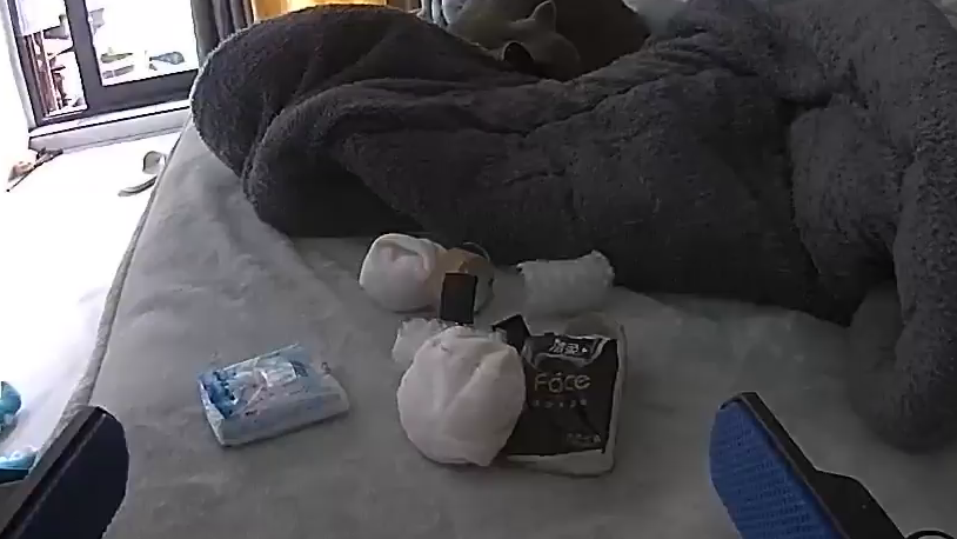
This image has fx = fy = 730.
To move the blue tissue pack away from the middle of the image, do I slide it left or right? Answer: Left
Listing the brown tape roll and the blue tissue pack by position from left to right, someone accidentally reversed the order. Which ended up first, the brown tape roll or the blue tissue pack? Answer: The brown tape roll
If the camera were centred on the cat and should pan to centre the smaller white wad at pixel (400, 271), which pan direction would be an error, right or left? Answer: Right
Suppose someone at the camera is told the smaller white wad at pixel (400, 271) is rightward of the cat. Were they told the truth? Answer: No
